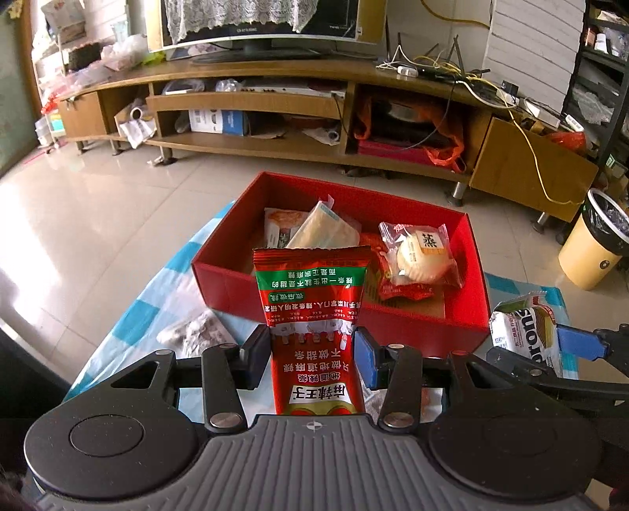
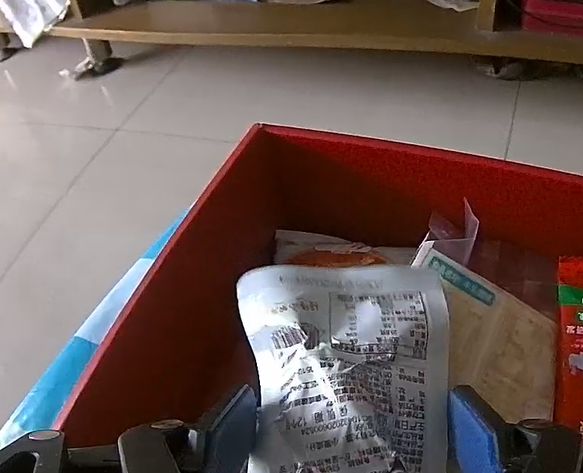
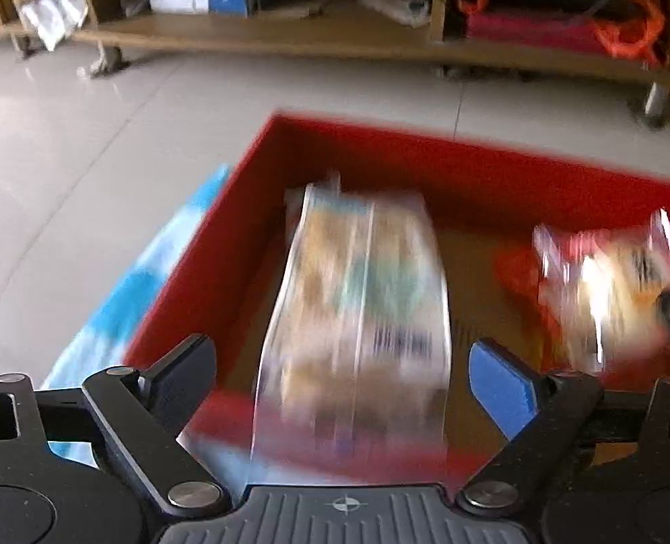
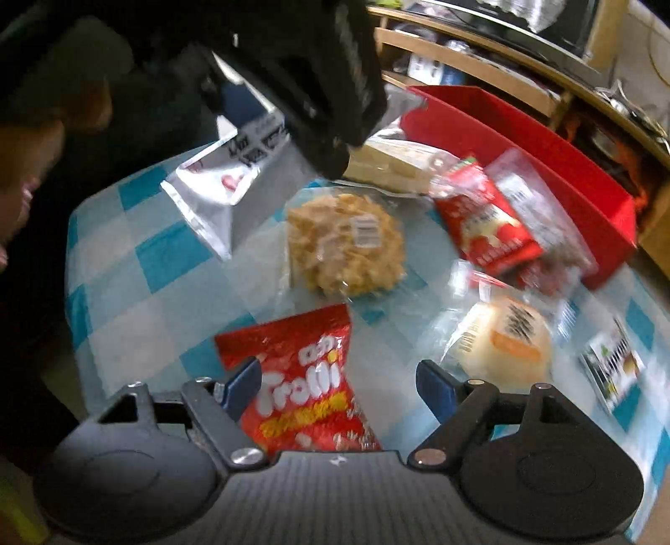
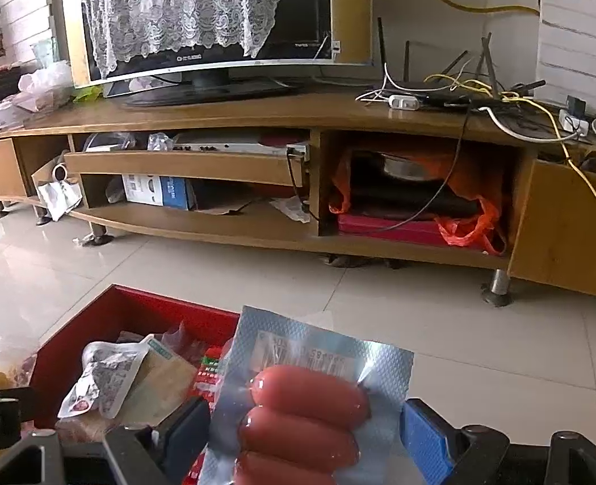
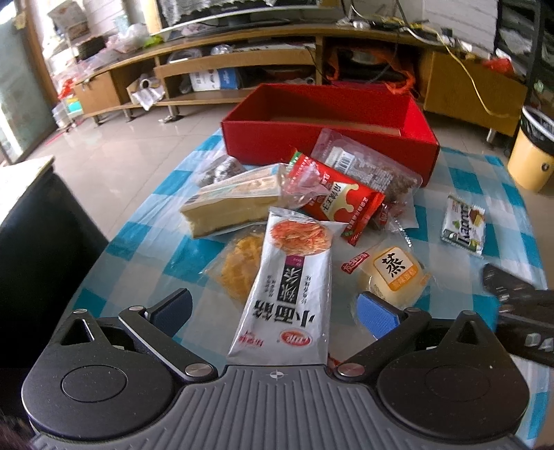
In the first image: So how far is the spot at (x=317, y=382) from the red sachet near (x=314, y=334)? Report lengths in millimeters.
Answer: 28 millimetres.
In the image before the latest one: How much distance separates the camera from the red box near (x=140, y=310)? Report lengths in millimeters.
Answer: 407 millimetres.
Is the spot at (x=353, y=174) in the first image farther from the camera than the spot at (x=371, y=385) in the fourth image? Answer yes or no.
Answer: Yes.
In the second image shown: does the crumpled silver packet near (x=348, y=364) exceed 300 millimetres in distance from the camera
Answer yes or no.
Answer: No.
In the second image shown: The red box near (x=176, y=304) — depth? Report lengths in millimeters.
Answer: 200 millimetres.
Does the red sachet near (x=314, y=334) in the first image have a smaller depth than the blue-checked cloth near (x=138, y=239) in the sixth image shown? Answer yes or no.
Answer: Yes.
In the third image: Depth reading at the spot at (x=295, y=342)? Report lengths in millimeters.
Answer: 190 millimetres.
